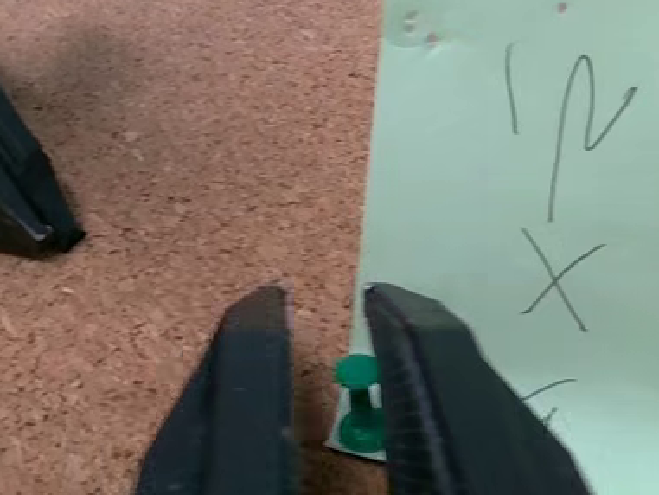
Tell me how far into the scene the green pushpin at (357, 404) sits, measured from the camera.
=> about 0.101 meters
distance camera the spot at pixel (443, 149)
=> about 0.106 meters
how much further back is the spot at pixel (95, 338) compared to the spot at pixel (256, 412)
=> about 0.044 meters
